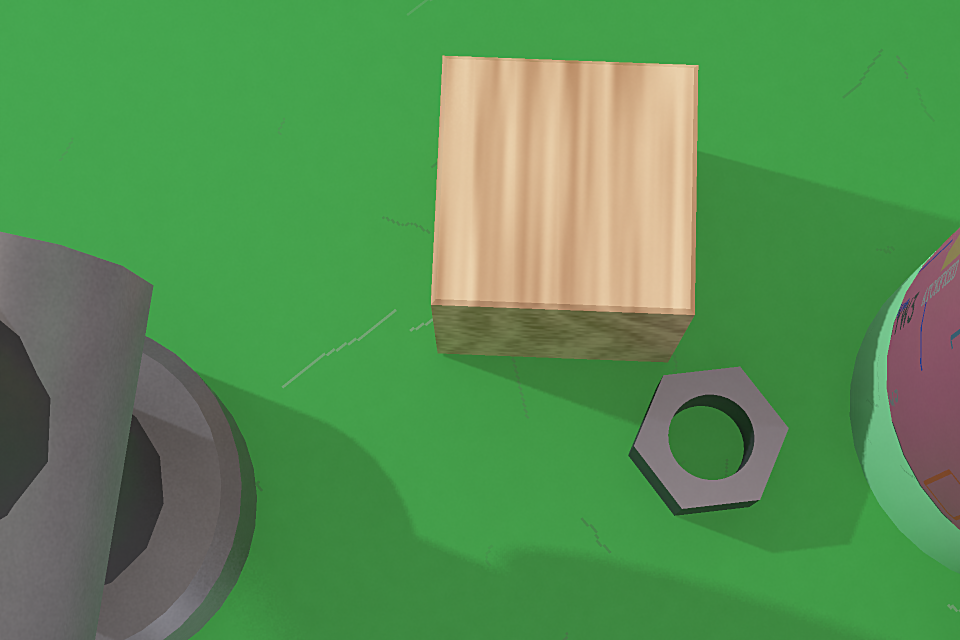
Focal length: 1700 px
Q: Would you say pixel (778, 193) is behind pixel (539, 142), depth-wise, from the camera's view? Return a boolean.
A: true
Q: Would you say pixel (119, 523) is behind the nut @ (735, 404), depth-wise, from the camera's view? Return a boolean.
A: false
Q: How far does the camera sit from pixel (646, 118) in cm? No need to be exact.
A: 38 cm
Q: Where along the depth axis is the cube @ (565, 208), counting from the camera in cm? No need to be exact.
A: 37 cm
